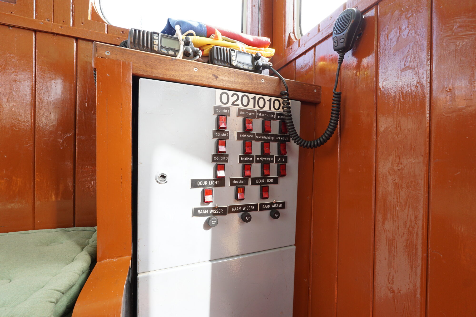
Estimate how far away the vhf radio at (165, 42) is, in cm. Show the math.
Endpoints: (123, 40), (201, 55)
Actual span: about 21.6 cm
Apparent span = sqrt((201 - 123)^2 + (55 - 40)^2) = 79 px
Focal length: about 200 px
Depth = focal length * actual span / apparent span = 200 * 21.6 / 79 = 54.7 cm
